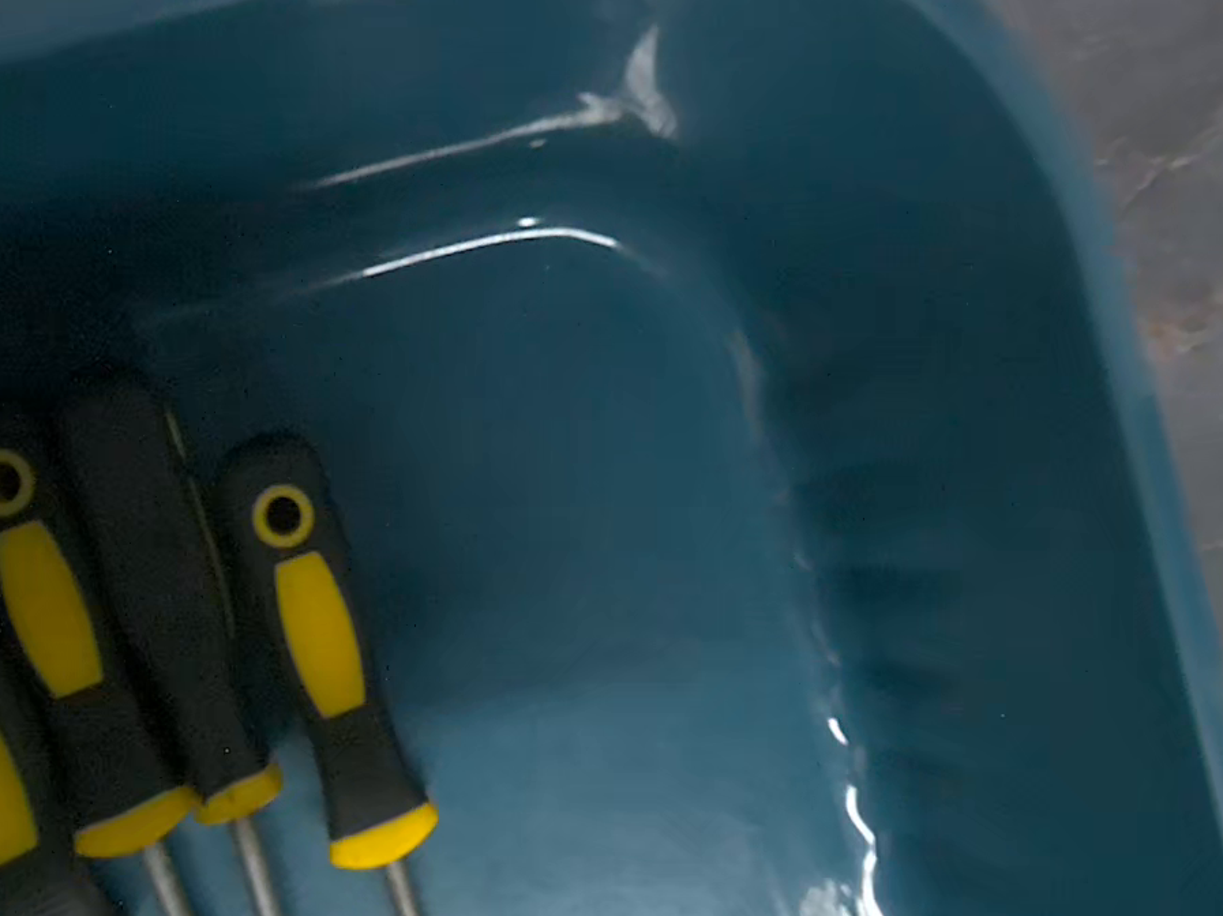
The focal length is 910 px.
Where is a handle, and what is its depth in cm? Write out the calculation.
Pixel: (276, 510)
Edge pixels: (251, 440), (392, 863)
Size in the image = √((392 - 251)² + (863 - 440)²) = 446 px
Physical size ≈ 6.2 cm
Depth = focal length × physical size / size in the image = 910 × 6.2 / 446 = 12.7 cm
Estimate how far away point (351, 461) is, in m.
0.144
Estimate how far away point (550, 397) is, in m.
0.150
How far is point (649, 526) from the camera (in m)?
0.155
